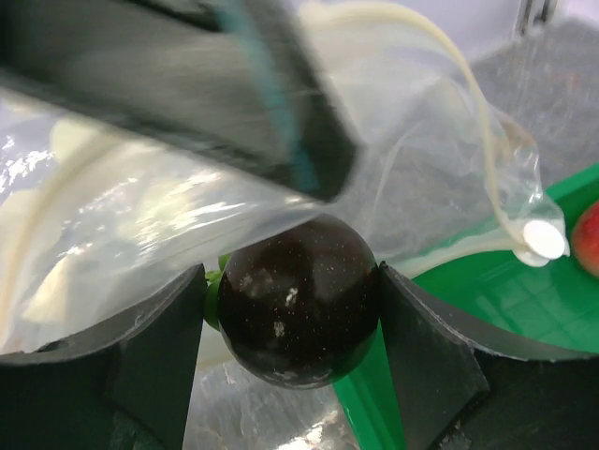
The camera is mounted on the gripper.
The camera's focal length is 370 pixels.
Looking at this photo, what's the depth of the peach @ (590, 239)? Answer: Approx. 24.4 cm.
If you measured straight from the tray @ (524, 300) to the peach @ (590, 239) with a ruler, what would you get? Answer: Approx. 6.0 cm.
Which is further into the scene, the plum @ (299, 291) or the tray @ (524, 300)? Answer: The tray.
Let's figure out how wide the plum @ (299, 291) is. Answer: Approx. 5.9 cm.
